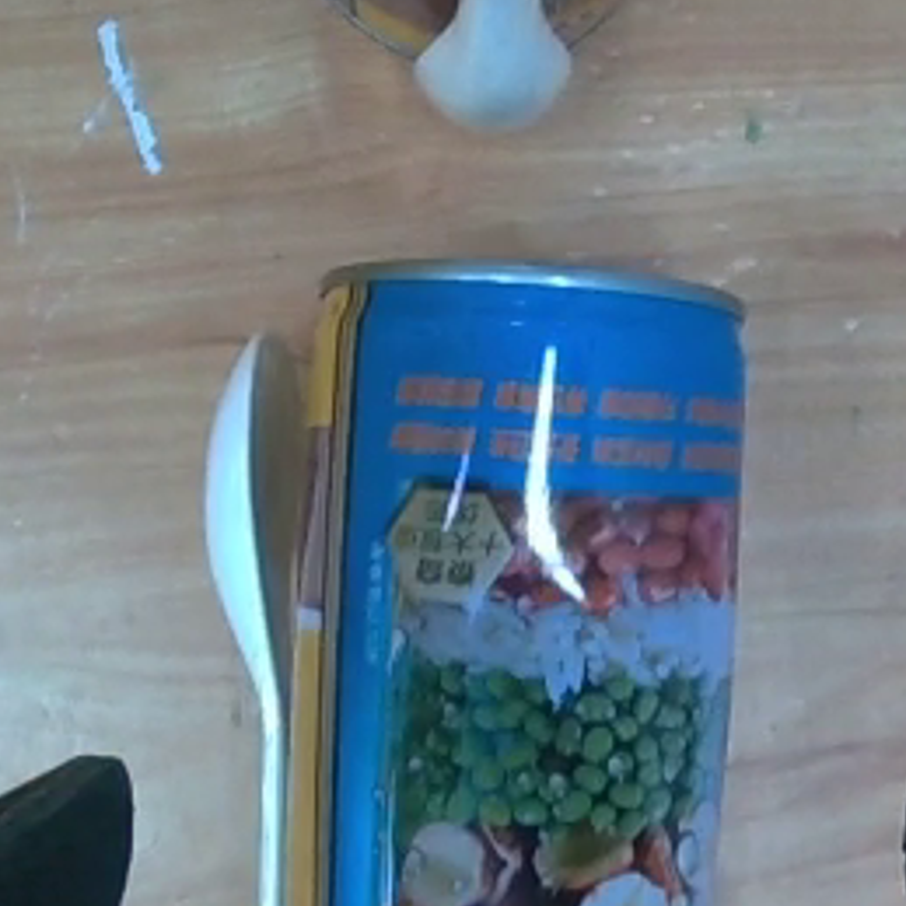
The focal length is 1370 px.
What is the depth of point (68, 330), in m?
0.234
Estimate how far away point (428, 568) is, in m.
0.181
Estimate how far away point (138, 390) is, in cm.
23.7
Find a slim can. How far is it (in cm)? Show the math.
Pixel: (515, 627)
Edges: (290, 770), (719, 795)
Span in the image = √((719 − 290)² + (795 − 770)²) = 430 px
True span ≈ 6.3 cm
Distance = focal length × true span ÷ span in the image = 1370 × 6.3 ÷ 430 = 20.1 cm
